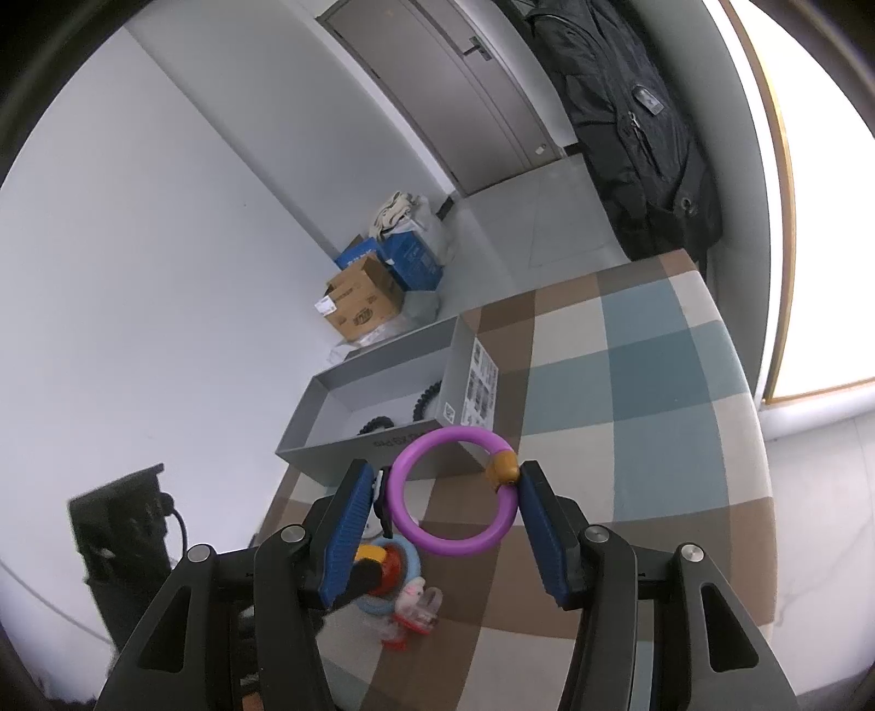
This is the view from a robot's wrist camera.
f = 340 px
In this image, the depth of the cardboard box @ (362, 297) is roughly 116.5 centimetres.
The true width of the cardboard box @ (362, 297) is 29.3 centimetres.
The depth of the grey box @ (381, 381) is 31.5 centimetres.
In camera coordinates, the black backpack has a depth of 28.3 centimetres.
